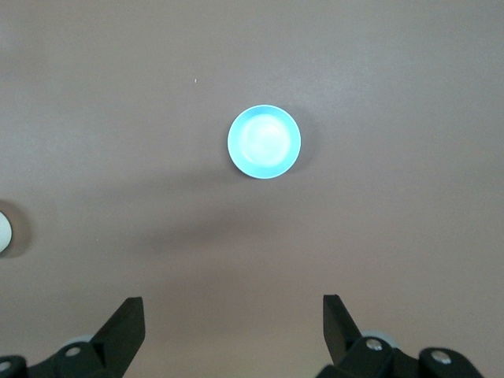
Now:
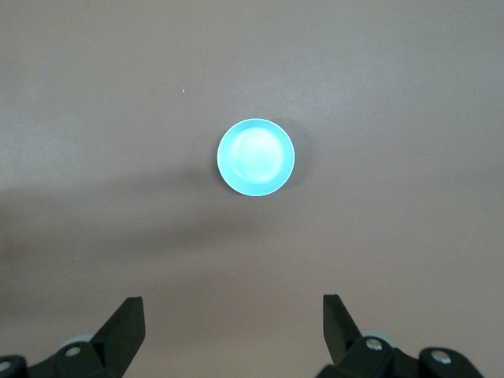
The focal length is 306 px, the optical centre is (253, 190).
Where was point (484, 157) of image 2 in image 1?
[485, 140]
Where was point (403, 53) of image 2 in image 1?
[404, 40]
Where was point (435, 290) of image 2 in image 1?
[437, 269]
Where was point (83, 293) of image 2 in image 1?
[104, 272]
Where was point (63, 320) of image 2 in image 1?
[86, 298]
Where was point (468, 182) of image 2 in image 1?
[468, 164]
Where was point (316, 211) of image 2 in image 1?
[322, 193]
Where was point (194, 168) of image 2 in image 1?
[206, 154]
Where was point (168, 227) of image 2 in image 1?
[182, 210]
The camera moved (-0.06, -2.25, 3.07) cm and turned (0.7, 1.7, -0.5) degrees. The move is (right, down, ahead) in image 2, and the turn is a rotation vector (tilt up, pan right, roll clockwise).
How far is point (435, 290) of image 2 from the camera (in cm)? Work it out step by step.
Match in image 1: (437, 269)
Lens distortion: small
With the camera's turn undone = (437, 269) rotated by (-0.7, -1.7, 0.5) degrees = (425, 273)
Shift in y = 273 - 290 = -17 px
Pixels from centre = 273 - 190 = 83 px
Depth = (focal length * move down - pixels from centre * move ahead) / shift = (306 * (-2.25) - 83 * 3.07) / (-17) = (-688.5 - 254.81) / (-17) = -943.31 / (-17) = 55.5 cm
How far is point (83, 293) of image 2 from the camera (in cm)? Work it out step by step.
Match in image 1: (104, 272)
Lens distortion: small
With the camera's turn undone = (104, 272) rotated by (-0.7, -1.7, 0.5) degrees = (91, 276)
Shift in y = 276 - 293 = -17 px
Pixels from centre = 276 - 190 = 86 px
Depth = (focal length * move down - pixels from centre * move ahead) / shift = (306 * (-2.25) - 86 * 3.07) / (-17) = (-688.5 - 264.02) / (-17) = -952.52 / (-17) = 56.0 cm
